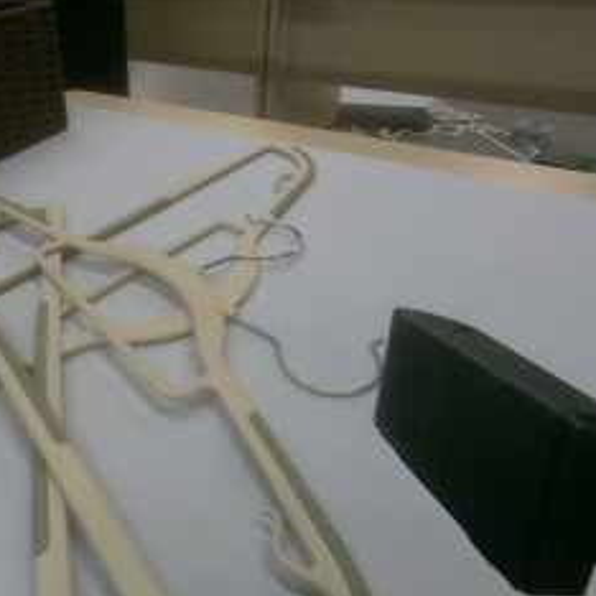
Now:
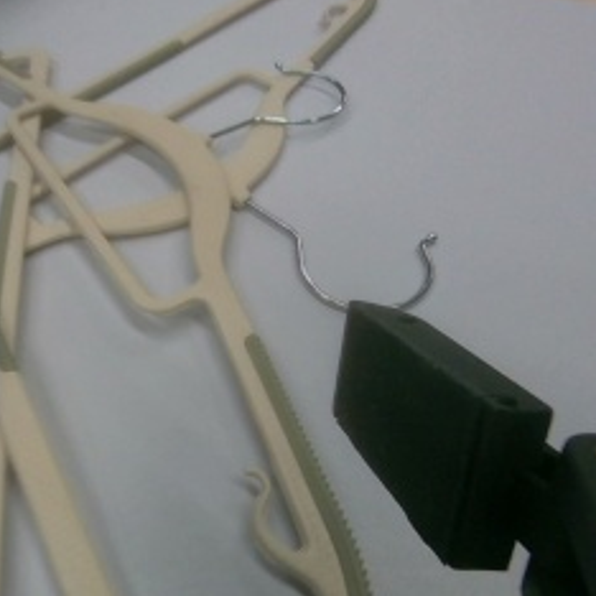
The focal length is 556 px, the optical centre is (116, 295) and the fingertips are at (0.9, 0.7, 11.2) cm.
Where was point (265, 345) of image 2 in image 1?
[264, 419]
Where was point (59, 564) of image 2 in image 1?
[120, 592]
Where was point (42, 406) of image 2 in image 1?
[93, 472]
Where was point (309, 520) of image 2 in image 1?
[315, 545]
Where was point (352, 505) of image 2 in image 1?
[347, 531]
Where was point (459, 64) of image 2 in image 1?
[384, 218]
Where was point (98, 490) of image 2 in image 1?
[144, 533]
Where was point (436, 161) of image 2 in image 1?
[376, 286]
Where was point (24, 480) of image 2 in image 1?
[86, 527]
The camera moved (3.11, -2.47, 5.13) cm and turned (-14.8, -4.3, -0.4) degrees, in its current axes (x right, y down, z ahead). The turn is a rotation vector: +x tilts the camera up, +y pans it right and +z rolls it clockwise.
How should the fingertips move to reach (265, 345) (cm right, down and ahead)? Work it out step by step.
Same point in image 1: (264, 419)
Lens distortion: small
Without the rotation = (264, 419) rotated by (14.8, 4.3, 0.4) degrees = (305, 276)
Parallax in y = 276 - 345 = -69 px
Pixels from centre = 276 - 295 = -19 px
Depth = (focal length * move down - pixels from centre * move ahead) / parallax = (556 * (-2.47) - (-19) * 5.13) / (-69) = (-1373.32 - (-97.47)) / (-69) = -1275.85 / (-69) = 18.5 cm
Right of the camera = (x - centre x) * depth / focal length = (265 - 116) * 18.5 / 556 = 5.0 cm
Down from the camera = (y - centre y) * depth / focal length = (345 - 295) * 18.5 / 556 = 1.7 cm
Offset = (right, down, depth) - fingertips = (5.0, 1.7, 18.5) - (0.9, 0.7, 11.2) = (4.1, 1.0, 7.3) cm
Between the fingers? no
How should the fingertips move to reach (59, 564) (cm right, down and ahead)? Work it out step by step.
Same point in image 1: (120, 592)
Lens distortion: small
Without the rotation = (120, 592) rotated by (14.8, 4.3, 0.4) degrees = (158, 427)
Parallax in y = 427 - 564 = -137 px
Pixels from centre = 427 - 295 = 132 px
Depth = (focal length * move down - pixels from centre * move ahead) / parallax = (556 * (-2.47) - 132 * 5.13) / (-137) = (-1373.32 - 677.16) / (-137) = -2050.48 / (-137) = 15.0 cm
Right of the camera = (x - centre x) * depth / focal length = (59 - 116) * 15.0 / 556 = -1.5 cm
Down from the camera = (y - centre y) * depth / focal length = (564 - 295) * 15.0 / 556 = 7.3 cm
Offset = (right, down, depth) - fingertips = (-1.5, 7.3, 15.0) - (0.9, 0.7, 11.2) = (-2.4, 6.6, 3.8) cm
Between the fingers? no
